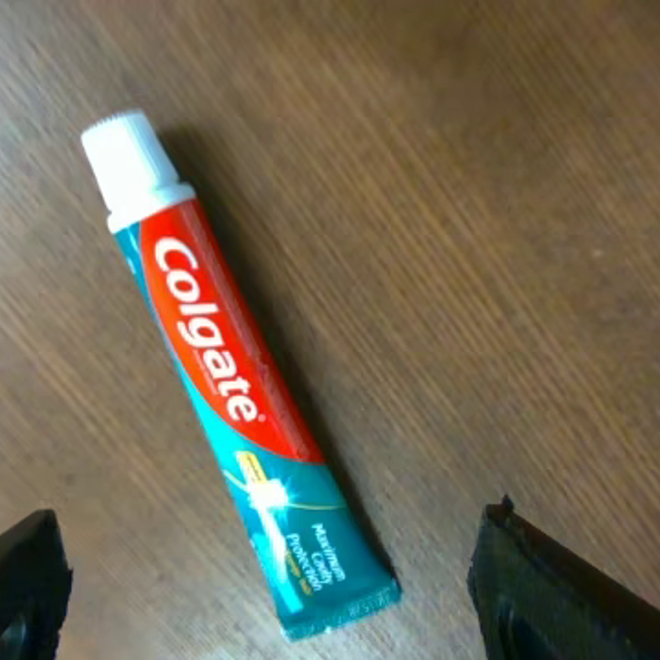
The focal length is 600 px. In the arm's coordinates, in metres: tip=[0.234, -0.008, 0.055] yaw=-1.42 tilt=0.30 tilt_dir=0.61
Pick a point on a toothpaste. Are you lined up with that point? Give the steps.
Toothpaste: at (332, 583)
Where the gripper would land: (301, 425)
Gap right in the picture ≈ 0.009 m
Gap up in the picture ≈ -0.046 m
Picture right, in the arm's axes = (cos(yaw), sin(yaw)) = (cos(-1.42), sin(-1.42)) = (0.150, -0.989)
Picture up, in the arm's axes = (-sin(yaw), cos(yaw)) = (0.989, 0.150)
Move = gap right × picture right + gap up × picture up = 0.009 × (0.150, -0.989) + (-0.046) × (0.989, 0.150) = (-0.044, -0.016) m
Goal = tip + move = (0.234, -0.008) + (-0.044, -0.016) = (0.190, -0.024) m
Distance to move = √((-0.044)² + (-0.016)²) = 0.047 m
Lined up (within 0.02 m)? 0.047 ≥ 0.02, so no
